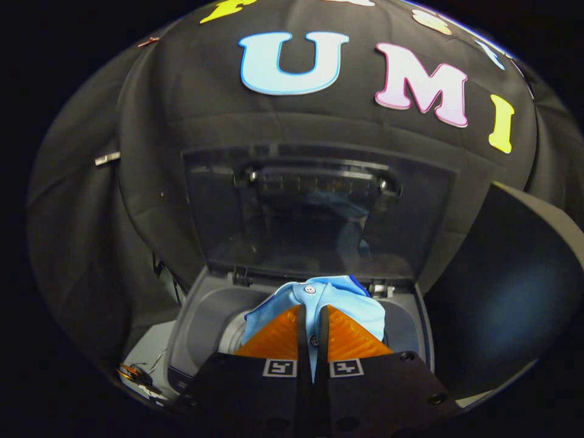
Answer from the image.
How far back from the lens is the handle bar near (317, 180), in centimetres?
22.3

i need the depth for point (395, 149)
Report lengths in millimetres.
513

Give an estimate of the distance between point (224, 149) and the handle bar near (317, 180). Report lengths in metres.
0.120

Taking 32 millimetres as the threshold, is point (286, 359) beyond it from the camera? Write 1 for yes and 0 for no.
1

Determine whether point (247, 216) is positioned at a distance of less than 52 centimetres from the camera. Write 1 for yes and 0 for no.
1

